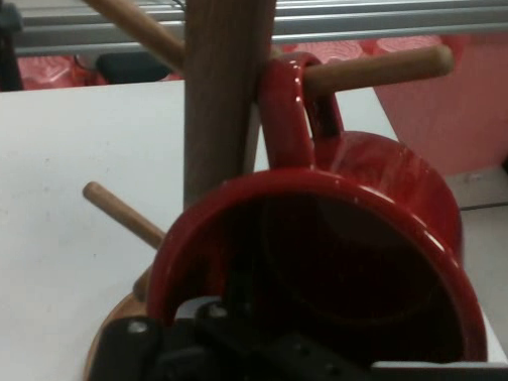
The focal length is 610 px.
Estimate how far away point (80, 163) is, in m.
0.529
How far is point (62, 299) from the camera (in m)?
0.444
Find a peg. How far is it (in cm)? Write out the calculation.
Location: (380, 69)
Edges: (305, 83), (453, 58)
Apparent span = sqrt((453 - 305)^2 + (83 - 58)^2) = 150 px
Physical span ≈ 4.4 cm
Distance from the camera = focal length * physical span / apparent span = 610 * 4.4 / 150 = 17.9 cm
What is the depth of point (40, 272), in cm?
45.6
